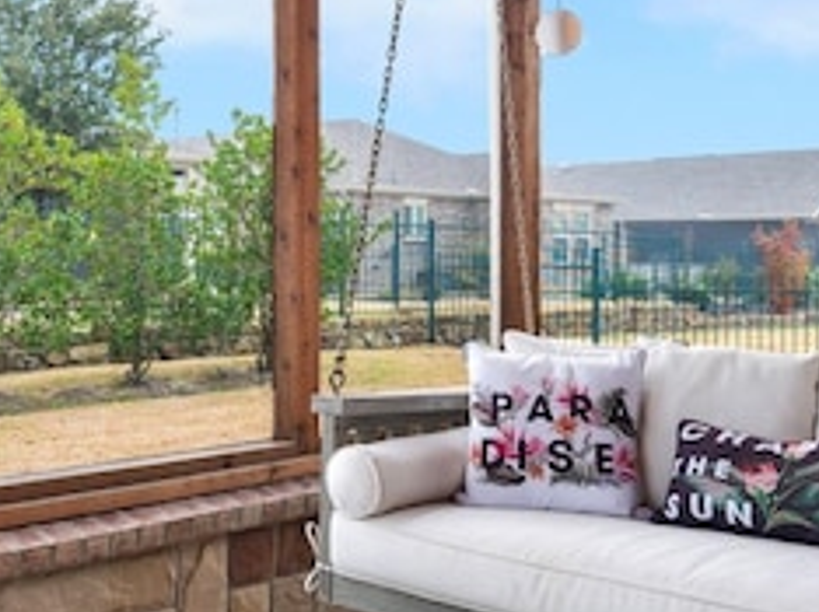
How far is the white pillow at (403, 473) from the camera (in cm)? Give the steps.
Edges: (323, 487), (465, 465)
Physical span ≈ 37.5 cm
Span in the image = √((465 - 323)² + (487 - 465)²) = 144 px
Focal length ≈ 1230 px
Distance from the camera = focal length · physical span / span in the image = 1230 · 37.5 / 144 = 320.3 cm
